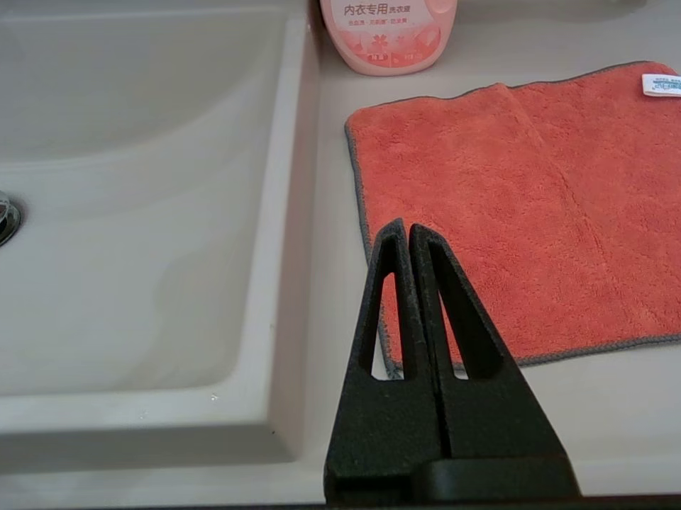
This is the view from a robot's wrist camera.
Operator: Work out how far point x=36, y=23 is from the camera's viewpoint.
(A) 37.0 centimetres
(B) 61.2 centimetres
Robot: (A) 37.0 centimetres
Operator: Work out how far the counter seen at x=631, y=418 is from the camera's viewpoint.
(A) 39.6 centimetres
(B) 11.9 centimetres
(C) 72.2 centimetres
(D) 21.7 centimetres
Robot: (D) 21.7 centimetres
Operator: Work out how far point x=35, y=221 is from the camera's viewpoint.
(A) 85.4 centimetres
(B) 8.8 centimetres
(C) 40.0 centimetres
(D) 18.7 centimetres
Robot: (C) 40.0 centimetres
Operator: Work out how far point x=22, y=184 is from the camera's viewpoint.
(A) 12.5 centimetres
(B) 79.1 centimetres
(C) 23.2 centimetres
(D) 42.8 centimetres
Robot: (D) 42.8 centimetres
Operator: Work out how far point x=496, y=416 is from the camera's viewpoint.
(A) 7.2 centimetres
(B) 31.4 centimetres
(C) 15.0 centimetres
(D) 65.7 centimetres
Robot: (A) 7.2 centimetres
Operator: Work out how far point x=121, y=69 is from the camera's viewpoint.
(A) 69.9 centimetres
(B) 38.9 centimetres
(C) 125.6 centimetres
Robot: (B) 38.9 centimetres
